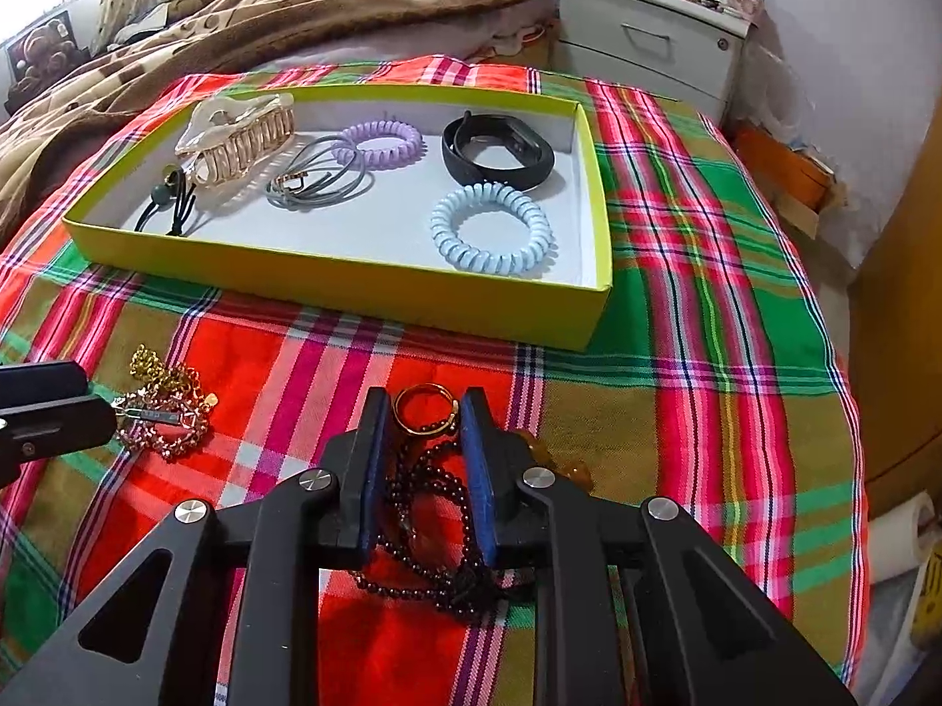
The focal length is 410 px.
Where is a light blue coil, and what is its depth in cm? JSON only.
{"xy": [478, 195], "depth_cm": 18.8}
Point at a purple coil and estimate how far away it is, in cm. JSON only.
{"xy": [393, 156], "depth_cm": 21.7}
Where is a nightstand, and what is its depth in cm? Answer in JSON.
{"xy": [622, 33], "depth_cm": 60.8}
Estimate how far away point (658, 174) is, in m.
0.210
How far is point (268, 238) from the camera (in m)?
0.185
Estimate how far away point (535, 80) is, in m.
0.292
